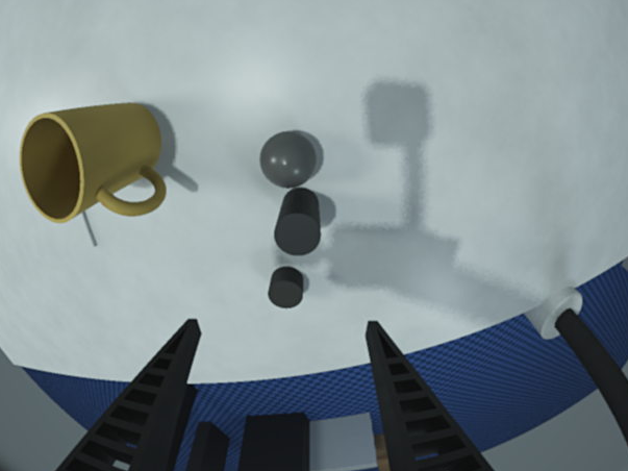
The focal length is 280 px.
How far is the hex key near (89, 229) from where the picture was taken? The hex key near (89, 229) sits about 245 mm away.
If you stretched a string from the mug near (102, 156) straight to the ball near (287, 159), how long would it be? It's about 124 mm.
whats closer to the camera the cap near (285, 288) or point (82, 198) Point (82, 198) is closest.
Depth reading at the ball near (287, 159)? I'd estimate 182 mm.
